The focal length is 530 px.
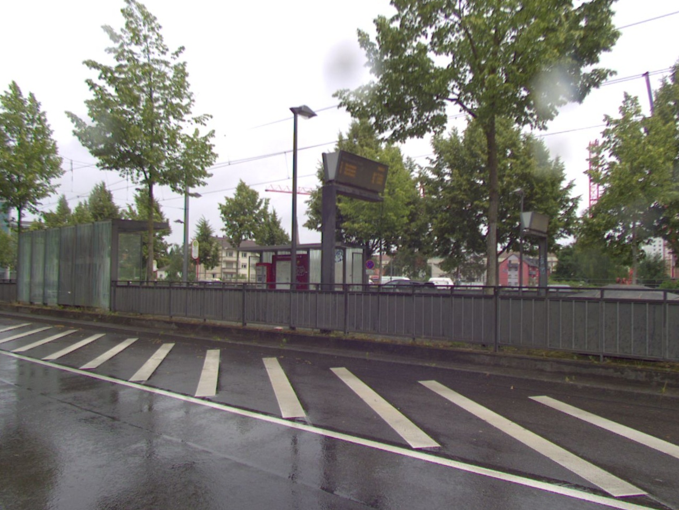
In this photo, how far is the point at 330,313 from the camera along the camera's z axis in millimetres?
9786

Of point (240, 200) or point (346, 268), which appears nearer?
point (346, 268)

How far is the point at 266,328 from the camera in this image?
1123 cm

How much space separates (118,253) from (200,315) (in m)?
4.86

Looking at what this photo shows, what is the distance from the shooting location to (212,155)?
49.1ft

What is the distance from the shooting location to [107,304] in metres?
15.0

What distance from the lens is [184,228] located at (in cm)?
3295

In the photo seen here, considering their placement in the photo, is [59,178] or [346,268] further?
[346,268]

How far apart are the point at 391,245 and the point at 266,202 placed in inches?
478

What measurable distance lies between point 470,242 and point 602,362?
27.8m

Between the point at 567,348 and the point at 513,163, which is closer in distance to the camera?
the point at 567,348

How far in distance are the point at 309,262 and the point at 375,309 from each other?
1816cm

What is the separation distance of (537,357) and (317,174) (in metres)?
31.8

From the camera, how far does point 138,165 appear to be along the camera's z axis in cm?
1369

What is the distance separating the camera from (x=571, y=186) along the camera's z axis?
102ft

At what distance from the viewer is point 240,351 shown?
10.2 meters

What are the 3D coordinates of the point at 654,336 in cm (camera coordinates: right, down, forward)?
(385, 97, 650)

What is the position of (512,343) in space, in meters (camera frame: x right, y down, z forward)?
(2.49, 1.24, 7.60)

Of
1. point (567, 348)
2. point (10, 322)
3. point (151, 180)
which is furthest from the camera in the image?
point (10, 322)

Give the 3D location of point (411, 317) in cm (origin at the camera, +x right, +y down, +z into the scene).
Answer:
(118, 101, 871)

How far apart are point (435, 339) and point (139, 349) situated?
28.8ft

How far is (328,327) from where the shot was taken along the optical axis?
9748mm

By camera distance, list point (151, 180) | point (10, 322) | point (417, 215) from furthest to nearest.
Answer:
point (417, 215) → point (10, 322) → point (151, 180)
